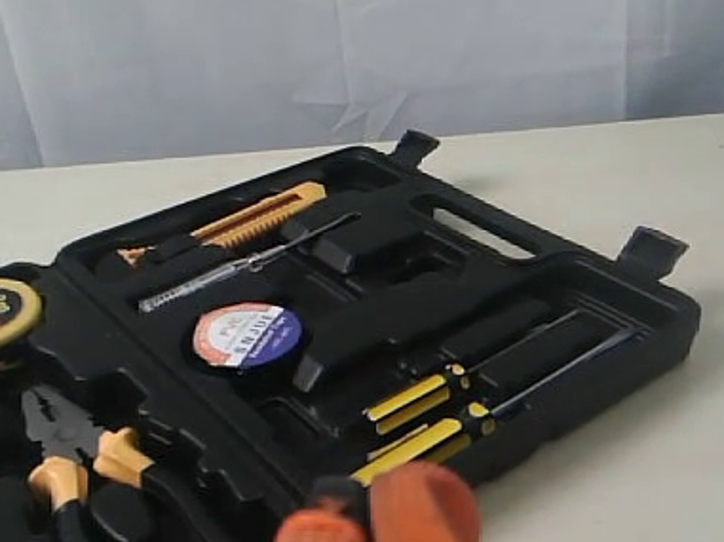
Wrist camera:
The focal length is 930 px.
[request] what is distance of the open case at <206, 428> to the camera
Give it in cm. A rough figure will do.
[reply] 39 centimeters.
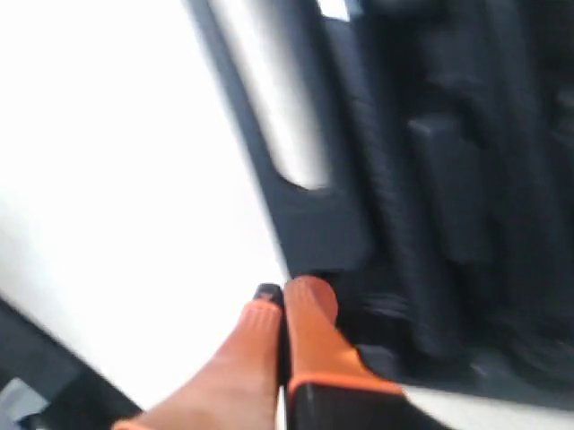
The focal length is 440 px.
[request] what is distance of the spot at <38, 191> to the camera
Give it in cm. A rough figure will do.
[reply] 27 centimeters.
